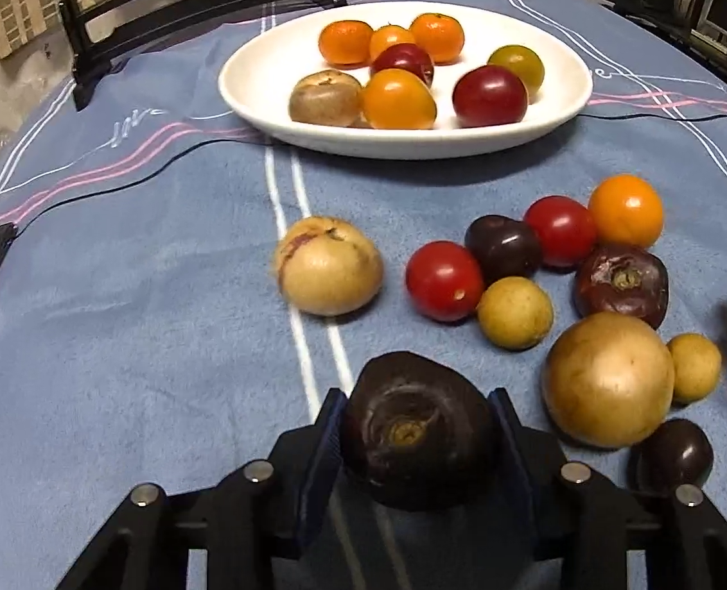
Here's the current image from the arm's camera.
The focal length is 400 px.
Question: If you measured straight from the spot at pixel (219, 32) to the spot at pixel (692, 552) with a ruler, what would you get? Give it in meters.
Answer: 0.565

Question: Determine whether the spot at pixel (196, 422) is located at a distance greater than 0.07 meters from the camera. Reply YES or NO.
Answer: YES

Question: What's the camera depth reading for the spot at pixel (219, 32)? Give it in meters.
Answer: 0.389

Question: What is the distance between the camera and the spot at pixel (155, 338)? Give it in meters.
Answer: 0.152

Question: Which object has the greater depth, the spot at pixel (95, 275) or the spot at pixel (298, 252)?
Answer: spot at pixel (95, 275)

